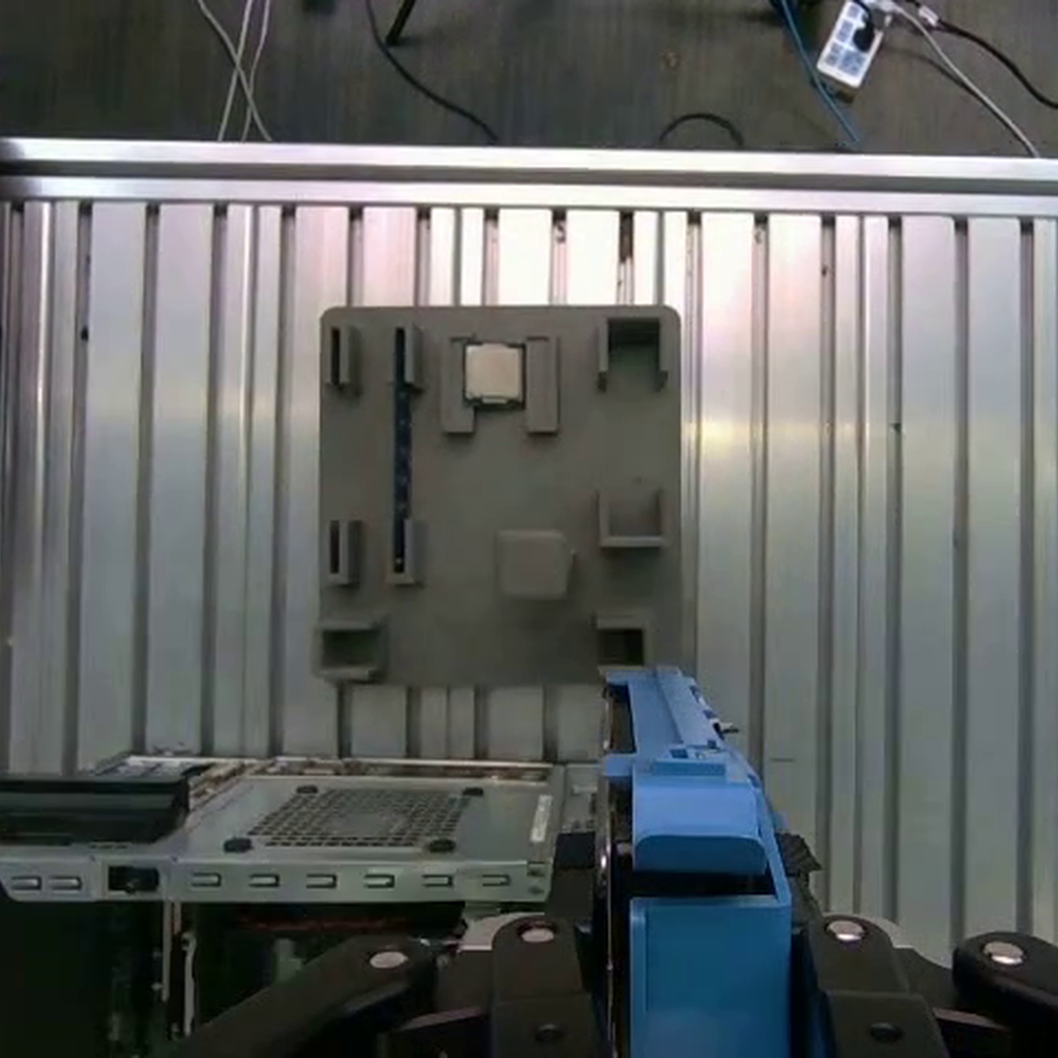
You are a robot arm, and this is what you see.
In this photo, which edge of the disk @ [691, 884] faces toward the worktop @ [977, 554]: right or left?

right

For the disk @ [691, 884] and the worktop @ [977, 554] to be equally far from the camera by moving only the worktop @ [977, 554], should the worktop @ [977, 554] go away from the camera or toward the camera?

toward the camera

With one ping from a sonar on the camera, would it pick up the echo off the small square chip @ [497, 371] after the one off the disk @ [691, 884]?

yes

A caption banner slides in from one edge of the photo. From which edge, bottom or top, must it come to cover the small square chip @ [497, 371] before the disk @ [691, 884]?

top

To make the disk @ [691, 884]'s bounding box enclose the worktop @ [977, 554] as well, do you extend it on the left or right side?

right

